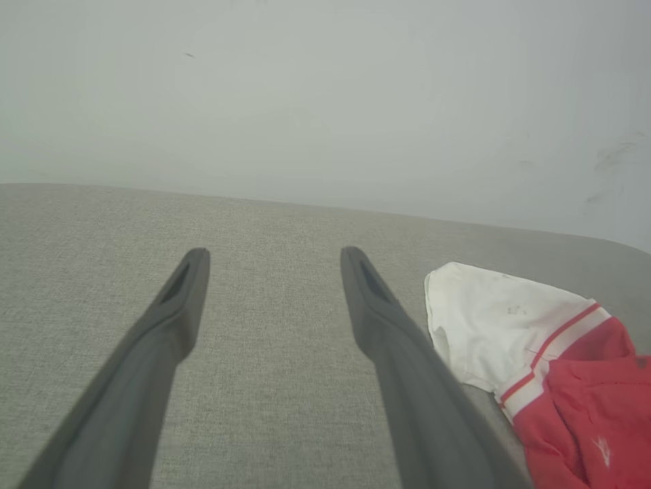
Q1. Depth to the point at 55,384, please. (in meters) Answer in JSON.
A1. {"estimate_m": 0.184}

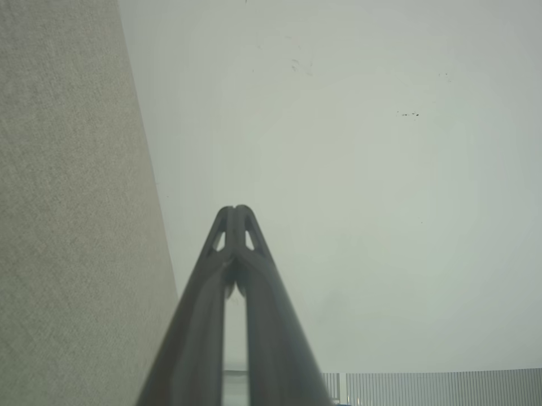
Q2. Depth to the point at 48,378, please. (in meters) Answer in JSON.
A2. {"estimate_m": 0.177}

